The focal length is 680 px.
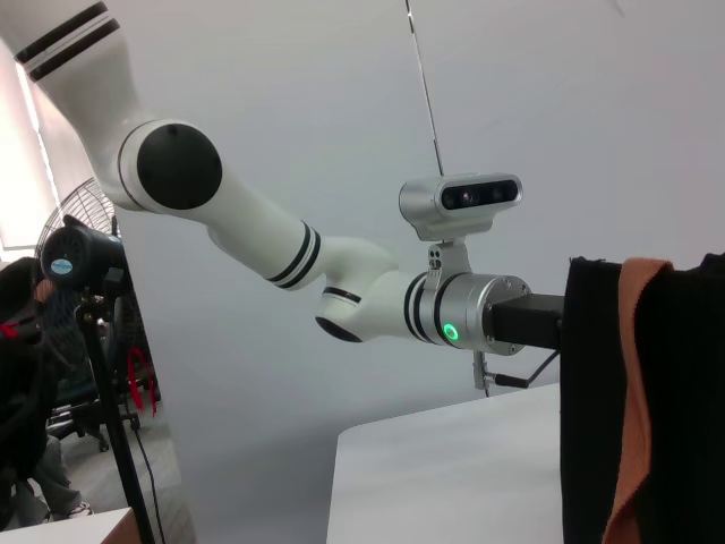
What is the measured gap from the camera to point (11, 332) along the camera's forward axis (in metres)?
2.157

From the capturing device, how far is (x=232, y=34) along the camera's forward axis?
0.807 m

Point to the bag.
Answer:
[680, 453]

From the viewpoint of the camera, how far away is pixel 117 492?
2.588 metres

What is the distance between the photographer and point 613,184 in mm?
842

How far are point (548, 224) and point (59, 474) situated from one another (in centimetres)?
226.2

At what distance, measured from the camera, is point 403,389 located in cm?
85.7

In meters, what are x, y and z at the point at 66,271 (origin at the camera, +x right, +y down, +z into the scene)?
(-0.663, -0.004, 1.510)

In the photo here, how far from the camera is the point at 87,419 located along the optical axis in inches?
112.03

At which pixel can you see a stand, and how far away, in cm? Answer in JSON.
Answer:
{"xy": [104, 387], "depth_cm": 157.5}

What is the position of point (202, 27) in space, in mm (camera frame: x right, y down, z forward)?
(-195, -286, 804)

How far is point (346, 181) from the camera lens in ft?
2.727

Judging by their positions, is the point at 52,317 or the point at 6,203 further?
the point at 6,203

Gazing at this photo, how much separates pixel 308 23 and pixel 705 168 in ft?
1.668

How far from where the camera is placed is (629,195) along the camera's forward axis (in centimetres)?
84.4

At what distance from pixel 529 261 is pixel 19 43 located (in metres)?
0.603

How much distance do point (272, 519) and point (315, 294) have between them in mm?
289

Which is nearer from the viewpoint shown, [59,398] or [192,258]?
[192,258]

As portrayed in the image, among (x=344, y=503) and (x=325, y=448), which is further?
(x=325, y=448)
